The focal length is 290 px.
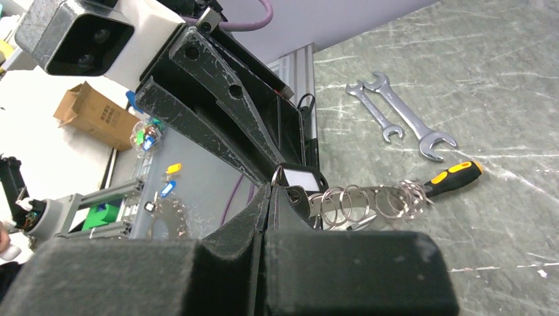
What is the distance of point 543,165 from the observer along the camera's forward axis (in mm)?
357

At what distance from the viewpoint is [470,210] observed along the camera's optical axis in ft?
1.221

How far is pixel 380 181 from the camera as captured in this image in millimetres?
452

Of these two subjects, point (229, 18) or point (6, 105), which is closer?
point (229, 18)

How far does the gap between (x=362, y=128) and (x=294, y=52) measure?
0.310m

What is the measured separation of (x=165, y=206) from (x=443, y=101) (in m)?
0.620

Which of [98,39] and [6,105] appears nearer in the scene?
[98,39]

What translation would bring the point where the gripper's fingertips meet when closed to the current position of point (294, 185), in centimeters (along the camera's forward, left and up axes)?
(1.4, -1.1, 0.2)

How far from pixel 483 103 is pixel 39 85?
2.994m

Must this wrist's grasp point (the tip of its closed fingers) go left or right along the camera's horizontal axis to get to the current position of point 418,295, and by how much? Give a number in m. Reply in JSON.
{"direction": "right", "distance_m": 0.020}

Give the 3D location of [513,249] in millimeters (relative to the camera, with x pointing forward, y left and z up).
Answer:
(332, -270, -109)

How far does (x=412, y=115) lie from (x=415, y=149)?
64mm

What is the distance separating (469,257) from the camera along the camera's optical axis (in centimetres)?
35.0

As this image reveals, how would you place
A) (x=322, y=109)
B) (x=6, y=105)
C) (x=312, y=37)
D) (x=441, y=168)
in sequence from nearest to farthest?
(x=441, y=168) → (x=322, y=109) → (x=312, y=37) → (x=6, y=105)

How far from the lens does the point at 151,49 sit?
179mm

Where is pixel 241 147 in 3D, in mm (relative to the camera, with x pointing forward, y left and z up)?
(186, 28, 6)

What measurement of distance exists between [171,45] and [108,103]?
9.158ft

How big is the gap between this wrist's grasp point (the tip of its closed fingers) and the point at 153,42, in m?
0.121

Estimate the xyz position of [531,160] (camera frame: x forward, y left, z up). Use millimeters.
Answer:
(365, -319, -5)

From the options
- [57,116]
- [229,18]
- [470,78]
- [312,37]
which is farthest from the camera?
[57,116]

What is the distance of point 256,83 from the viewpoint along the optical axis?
20.0 cm

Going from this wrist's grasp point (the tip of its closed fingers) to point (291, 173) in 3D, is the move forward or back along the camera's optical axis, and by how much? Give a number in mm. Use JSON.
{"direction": "forward", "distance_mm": 21}

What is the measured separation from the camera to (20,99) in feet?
7.036

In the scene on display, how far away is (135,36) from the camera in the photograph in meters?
0.172

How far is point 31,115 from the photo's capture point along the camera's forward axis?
2.172m

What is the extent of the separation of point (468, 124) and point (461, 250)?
0.616ft

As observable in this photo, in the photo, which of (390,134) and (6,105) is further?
(6,105)
